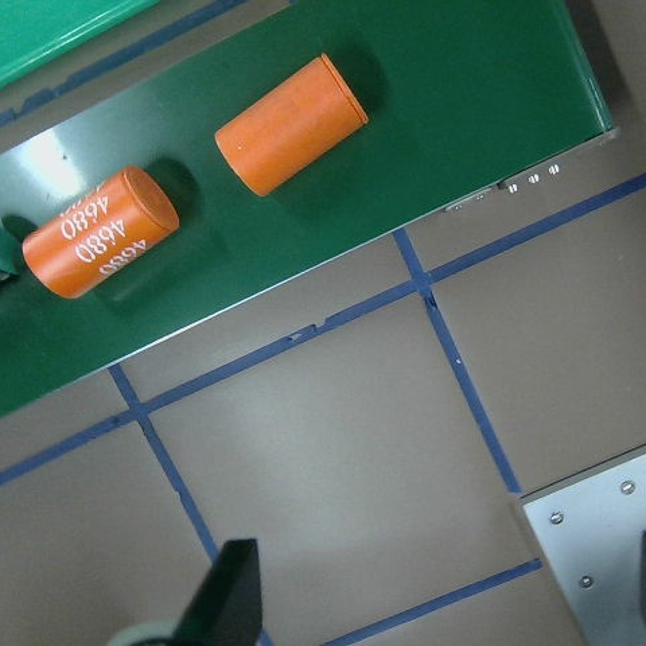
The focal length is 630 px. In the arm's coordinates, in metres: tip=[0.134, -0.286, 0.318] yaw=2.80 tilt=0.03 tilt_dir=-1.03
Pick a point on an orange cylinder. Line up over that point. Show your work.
Orange cylinder: pixel (311, 111)
Going straight down, the gripper lands at: (426, 359)
Error right in the picture ~ -0.065 m
Error up in the picture ~ 0.161 m
Picture right, in the arm's axes = (cos(yaw), sin(yaw)) = (cos(2.80), sin(2.80)) = (-0.942, 0.335)
Picture up, in the arm's axes = (-sin(yaw), cos(yaw)) = (-0.335, -0.942)
Move = error right * picture right + error up * picture up = -0.065 * (-0.942, 0.335) + 0.161 * (-0.335, -0.942) = (0.007, -0.173) m
Target = tip + move = (0.134, -0.286) + (0.007, -0.173) = (0.141, -0.459) m
Distance to move = sqrt(0.007**2 + (-0.173)**2) = 0.173 m
Already lined up (within 0.02 m)? 0.173 >= 0.02, so no
